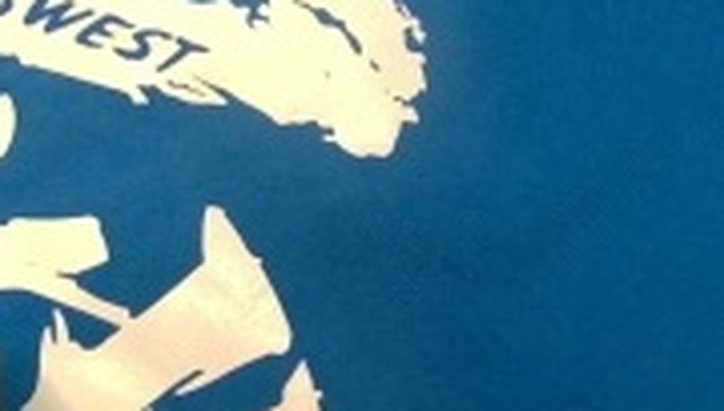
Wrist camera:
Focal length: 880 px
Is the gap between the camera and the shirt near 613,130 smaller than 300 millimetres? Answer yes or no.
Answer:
yes
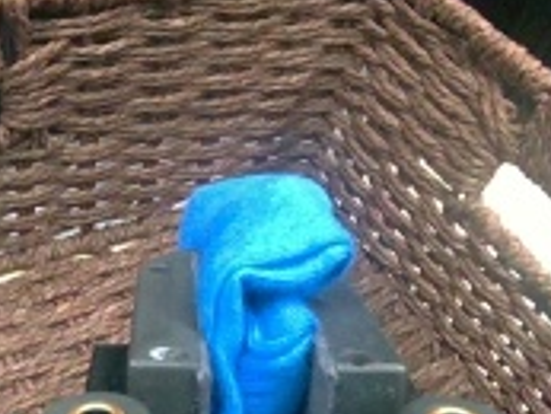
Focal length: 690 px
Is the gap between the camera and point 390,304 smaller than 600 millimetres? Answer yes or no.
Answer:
yes
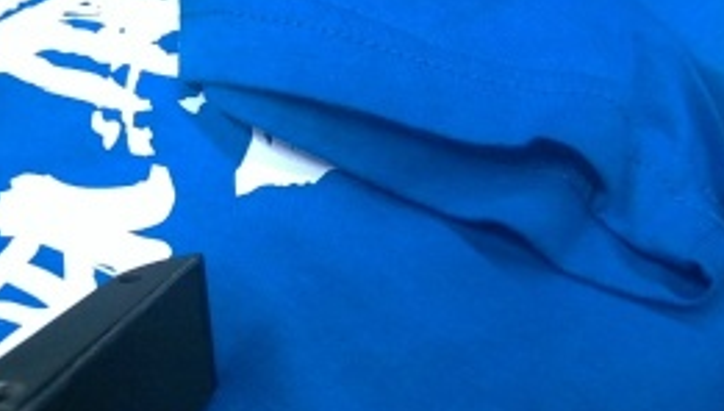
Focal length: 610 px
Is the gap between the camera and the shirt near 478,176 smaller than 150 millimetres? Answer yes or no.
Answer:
yes
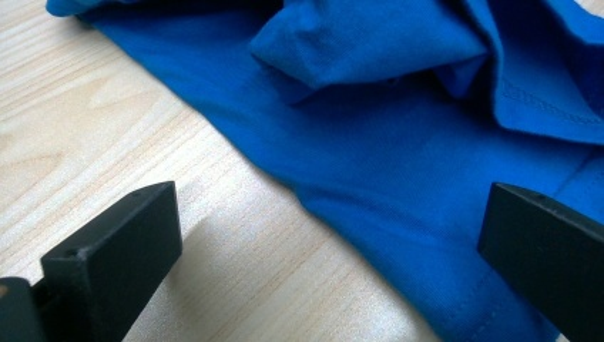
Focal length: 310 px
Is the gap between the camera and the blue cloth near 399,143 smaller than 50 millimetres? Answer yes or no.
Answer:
no
